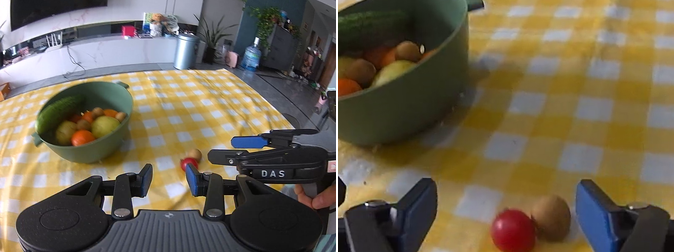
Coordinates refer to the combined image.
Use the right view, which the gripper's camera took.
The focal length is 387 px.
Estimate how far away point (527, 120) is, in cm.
33.7
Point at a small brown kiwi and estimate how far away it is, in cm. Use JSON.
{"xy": [550, 218], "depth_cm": 23.4}
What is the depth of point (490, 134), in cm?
33.0
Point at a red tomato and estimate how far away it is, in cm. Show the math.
Location: (512, 231)
Endpoints: (492, 221), (535, 243)
Size in pixels = sqrt((535 - 492)**2 + (243 - 221)**2) = 48 px
Real size ~ 3.1 cm
Depth = focal length * real size / size in pixels = 387 * 3.1 / 48 = 25.0 cm
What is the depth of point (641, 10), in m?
0.44
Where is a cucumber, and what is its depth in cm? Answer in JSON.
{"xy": [344, 35], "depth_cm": 36.0}
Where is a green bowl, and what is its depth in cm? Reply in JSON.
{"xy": [390, 120], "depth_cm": 30.1}
